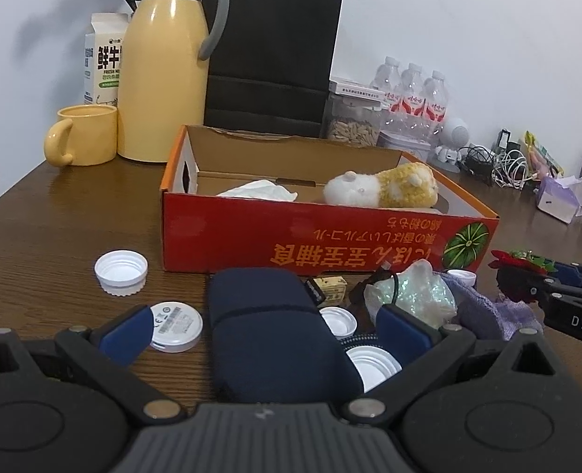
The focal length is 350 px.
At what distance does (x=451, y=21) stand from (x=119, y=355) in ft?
3.00

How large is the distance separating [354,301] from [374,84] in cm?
61.6

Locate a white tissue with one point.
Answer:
(258, 191)

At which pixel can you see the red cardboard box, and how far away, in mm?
(329, 244), 287 mm

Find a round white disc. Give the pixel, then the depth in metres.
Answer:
[175,325], 0.213 metres

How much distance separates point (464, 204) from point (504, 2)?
0.74 meters

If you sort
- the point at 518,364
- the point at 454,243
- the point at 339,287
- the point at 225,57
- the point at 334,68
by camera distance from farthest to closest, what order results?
the point at 334,68
the point at 225,57
the point at 454,243
the point at 339,287
the point at 518,364

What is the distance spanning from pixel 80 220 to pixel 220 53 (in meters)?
0.41

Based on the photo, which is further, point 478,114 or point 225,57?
point 478,114

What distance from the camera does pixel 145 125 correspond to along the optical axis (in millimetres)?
453

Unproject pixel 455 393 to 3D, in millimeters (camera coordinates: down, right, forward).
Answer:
(33, 35, 63)

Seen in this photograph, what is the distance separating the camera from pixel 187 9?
0.40 metres

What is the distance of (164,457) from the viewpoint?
0.04 m

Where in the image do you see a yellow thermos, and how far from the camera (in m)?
(165, 62), 0.417 m

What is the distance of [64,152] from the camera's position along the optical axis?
1.361 ft

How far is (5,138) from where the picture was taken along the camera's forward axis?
0.63 m

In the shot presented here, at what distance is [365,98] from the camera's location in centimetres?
59.4

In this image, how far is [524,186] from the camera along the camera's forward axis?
807 mm

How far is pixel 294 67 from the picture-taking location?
585mm

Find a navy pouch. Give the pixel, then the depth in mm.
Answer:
[272,325], 188 mm

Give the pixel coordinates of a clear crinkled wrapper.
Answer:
(418, 295)

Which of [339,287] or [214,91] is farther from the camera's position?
[214,91]

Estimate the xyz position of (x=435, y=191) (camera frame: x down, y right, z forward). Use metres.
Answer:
(-0.049, 0.165, 0.374)
